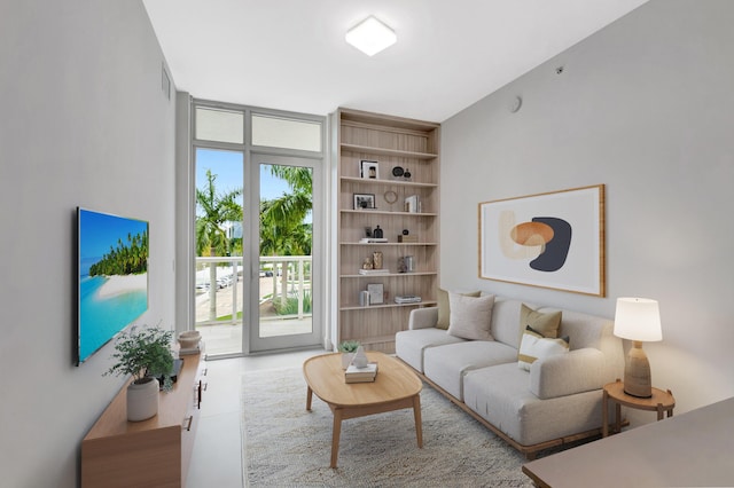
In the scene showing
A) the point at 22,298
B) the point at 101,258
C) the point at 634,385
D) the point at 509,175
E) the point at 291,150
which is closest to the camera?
the point at 22,298

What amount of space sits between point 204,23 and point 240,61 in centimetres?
53

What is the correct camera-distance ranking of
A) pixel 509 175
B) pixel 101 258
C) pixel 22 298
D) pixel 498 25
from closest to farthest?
pixel 22 298 < pixel 101 258 < pixel 498 25 < pixel 509 175

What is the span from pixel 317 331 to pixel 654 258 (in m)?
3.50

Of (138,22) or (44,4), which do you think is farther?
(138,22)

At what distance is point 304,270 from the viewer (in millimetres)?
4492

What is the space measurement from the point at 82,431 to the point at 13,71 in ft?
4.57

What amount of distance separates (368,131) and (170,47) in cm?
234

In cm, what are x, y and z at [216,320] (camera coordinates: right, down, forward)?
(-179, 91, 416)

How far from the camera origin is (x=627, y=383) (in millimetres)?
2105

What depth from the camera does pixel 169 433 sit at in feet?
5.05

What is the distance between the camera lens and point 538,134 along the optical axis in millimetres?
3162

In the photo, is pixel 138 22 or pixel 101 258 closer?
pixel 101 258

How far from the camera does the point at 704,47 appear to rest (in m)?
2.04

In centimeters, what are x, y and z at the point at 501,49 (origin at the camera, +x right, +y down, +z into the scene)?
(111, -161, 290)

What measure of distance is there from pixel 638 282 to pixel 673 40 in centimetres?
155

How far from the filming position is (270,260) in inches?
168

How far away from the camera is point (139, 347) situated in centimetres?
169

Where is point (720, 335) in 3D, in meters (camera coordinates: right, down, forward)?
(1.99, 0.51, 1.97)

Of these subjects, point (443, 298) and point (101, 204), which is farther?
point (443, 298)

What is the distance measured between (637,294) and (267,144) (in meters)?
3.88

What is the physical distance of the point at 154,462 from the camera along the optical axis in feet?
4.96

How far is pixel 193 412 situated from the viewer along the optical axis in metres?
2.09
